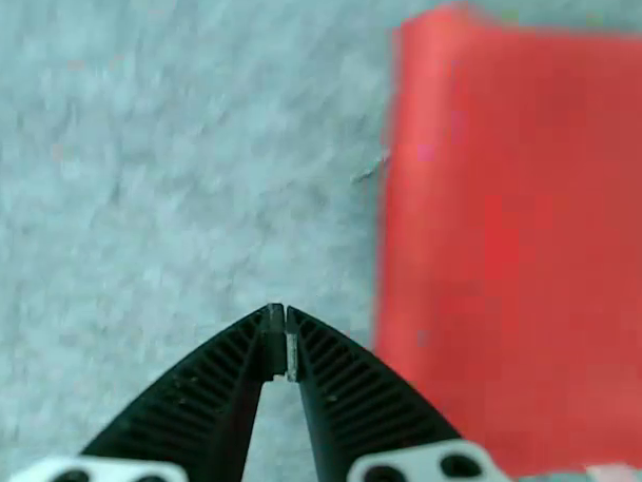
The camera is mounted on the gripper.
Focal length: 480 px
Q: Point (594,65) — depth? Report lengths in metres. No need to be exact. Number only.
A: 0.16
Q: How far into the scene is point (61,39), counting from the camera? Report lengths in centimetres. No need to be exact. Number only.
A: 15
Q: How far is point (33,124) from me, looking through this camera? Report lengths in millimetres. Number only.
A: 153
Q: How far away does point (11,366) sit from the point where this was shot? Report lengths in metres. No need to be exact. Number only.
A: 0.17
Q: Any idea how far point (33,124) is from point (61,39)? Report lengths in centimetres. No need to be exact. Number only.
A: 3
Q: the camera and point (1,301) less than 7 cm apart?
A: nope
